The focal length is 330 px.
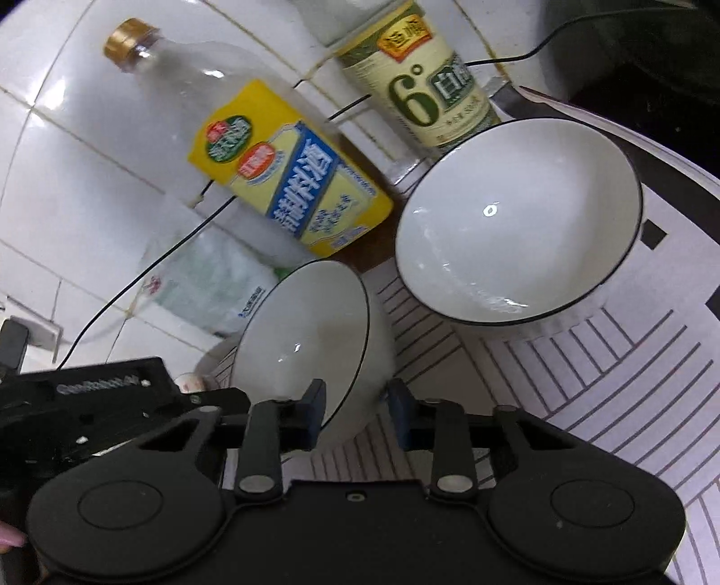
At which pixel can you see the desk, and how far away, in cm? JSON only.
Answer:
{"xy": [630, 360], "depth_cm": 11.2}

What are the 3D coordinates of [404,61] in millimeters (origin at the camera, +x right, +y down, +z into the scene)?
(27, -140, 147)

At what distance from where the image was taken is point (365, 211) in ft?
0.715

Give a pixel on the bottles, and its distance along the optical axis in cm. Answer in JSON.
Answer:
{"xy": [288, 180], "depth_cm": 19.4}

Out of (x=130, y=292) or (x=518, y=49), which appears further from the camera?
(x=130, y=292)

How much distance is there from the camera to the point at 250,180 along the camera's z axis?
0.192 m

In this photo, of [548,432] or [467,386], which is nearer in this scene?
[548,432]

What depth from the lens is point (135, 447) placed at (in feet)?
0.201

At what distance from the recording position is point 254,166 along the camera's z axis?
0.184m

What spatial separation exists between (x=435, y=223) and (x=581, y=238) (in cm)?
8.3

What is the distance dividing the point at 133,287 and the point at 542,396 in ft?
1.201

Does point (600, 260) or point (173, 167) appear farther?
point (173, 167)

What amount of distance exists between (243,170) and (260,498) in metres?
0.188

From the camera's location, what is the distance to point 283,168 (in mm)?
187

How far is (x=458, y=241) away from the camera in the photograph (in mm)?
170

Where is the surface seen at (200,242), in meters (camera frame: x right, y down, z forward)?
(-0.127, -0.057, 0.249)

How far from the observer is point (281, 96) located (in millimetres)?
160

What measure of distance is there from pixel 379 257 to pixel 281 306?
89 millimetres

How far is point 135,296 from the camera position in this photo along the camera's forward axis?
0.304 metres
